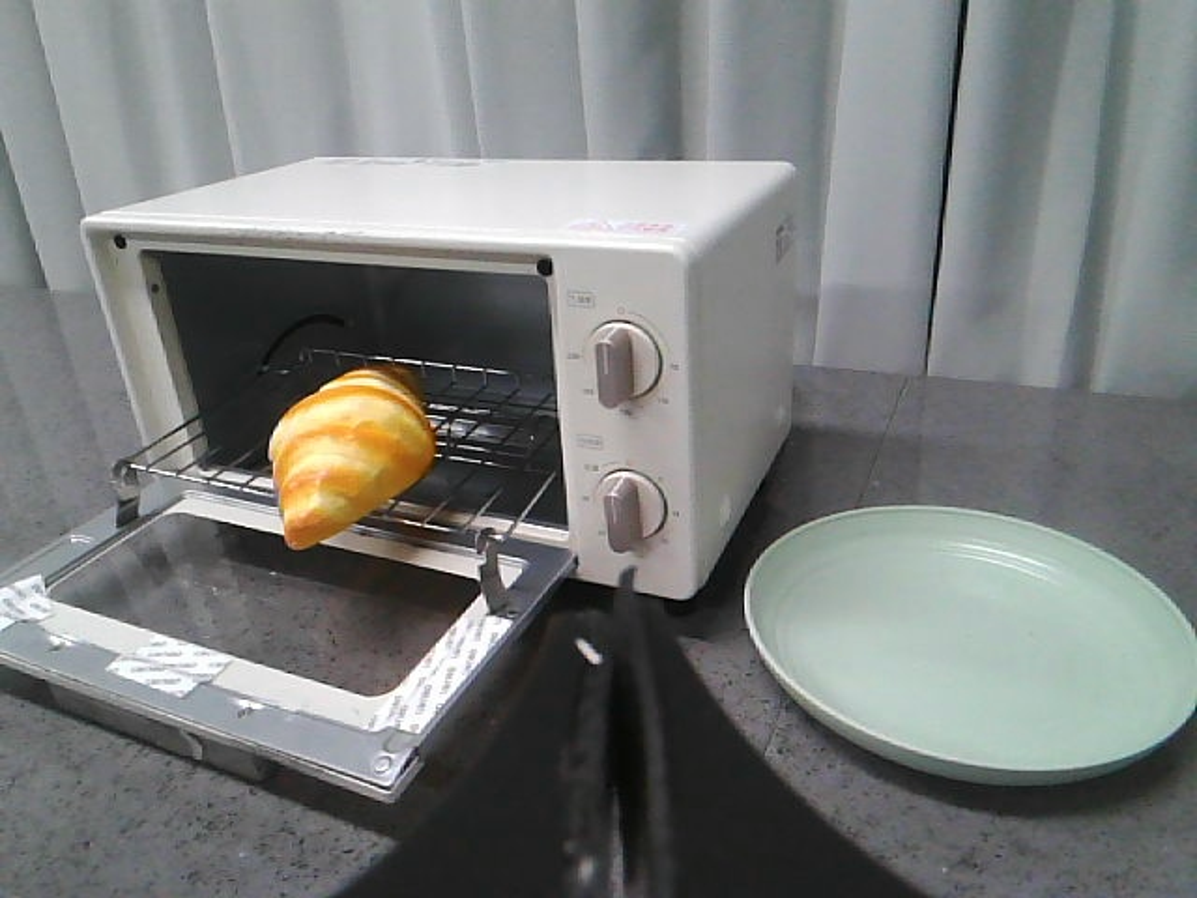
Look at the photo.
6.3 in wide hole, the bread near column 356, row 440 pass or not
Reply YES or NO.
YES
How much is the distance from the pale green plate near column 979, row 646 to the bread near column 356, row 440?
31.4 cm
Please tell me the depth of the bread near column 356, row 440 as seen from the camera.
44.3 cm
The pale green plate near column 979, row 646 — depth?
44.4 cm
